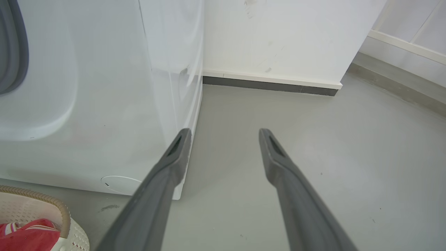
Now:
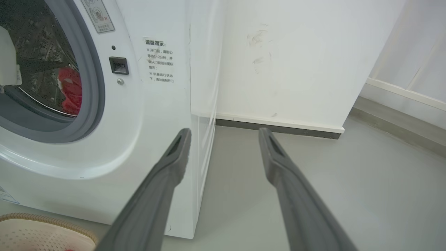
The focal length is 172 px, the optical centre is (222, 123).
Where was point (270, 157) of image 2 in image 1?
on the gripper
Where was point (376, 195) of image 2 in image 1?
[369, 151]
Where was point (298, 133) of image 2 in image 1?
[293, 90]
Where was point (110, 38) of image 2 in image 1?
out of view
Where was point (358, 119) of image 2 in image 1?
[355, 76]
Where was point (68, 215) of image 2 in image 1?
[42, 183]
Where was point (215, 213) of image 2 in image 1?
[204, 174]
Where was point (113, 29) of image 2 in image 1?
out of view
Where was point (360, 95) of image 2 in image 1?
[360, 50]
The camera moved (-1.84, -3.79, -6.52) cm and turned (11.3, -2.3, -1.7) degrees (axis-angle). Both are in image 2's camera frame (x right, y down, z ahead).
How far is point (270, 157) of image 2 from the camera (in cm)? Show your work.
Match in image 1: it moves with the camera, so can't triangulate
Estimated depth ≈ 8.7 cm
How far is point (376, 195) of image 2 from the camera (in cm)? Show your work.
Match in image 1: (369, 151)
Lens distortion: too large to triangulate
Estimated depth ≈ 65.6 cm
